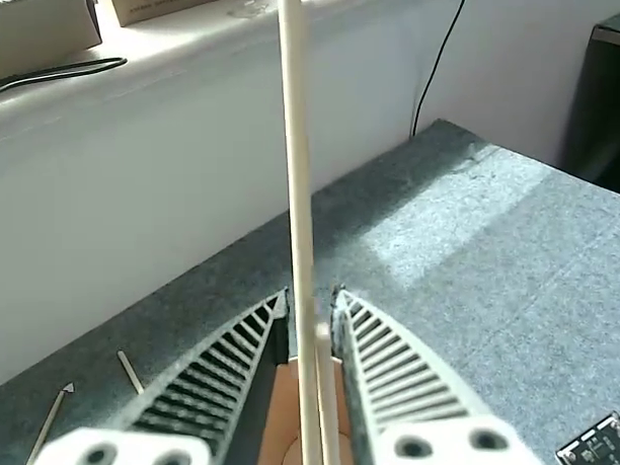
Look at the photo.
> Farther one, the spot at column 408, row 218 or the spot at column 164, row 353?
My answer is the spot at column 408, row 218.
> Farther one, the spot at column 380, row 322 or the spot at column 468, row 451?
My answer is the spot at column 380, row 322.
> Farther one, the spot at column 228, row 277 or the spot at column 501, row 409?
My answer is the spot at column 228, row 277.
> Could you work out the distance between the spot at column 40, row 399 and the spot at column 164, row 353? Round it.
That's roughly 12 cm.
